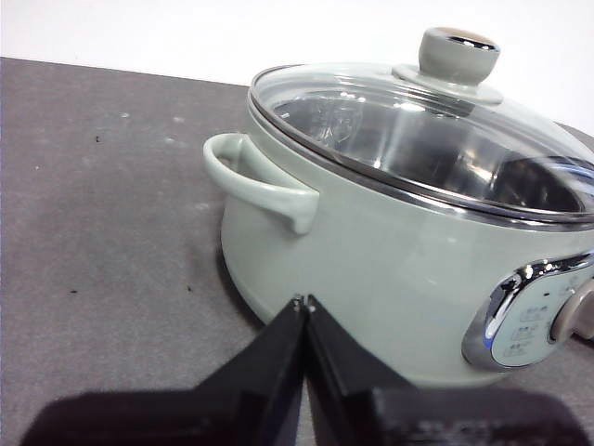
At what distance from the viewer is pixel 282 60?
2.512 feet

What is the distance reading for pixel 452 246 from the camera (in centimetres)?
18.0

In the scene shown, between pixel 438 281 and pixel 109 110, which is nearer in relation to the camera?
pixel 438 281

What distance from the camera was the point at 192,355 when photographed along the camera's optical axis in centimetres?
25.6

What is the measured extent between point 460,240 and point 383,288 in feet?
0.133

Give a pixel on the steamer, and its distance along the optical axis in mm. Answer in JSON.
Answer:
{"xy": [371, 269], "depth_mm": 191}

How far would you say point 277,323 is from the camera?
10.9 centimetres

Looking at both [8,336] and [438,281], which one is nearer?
[438,281]

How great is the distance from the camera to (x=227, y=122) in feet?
1.904

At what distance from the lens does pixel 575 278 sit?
0.207 meters

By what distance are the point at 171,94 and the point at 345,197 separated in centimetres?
52.6

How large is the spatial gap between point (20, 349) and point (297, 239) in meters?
0.170

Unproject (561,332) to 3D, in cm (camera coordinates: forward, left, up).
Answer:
(21.9, -13.3, -5.6)

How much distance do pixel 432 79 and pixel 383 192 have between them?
101 mm

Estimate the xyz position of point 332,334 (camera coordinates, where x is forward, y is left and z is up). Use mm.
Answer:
(102, -7, -27)

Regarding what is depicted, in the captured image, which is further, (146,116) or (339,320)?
(146,116)

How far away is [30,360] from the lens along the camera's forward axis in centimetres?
23.2

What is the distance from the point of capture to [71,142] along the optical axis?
445 millimetres
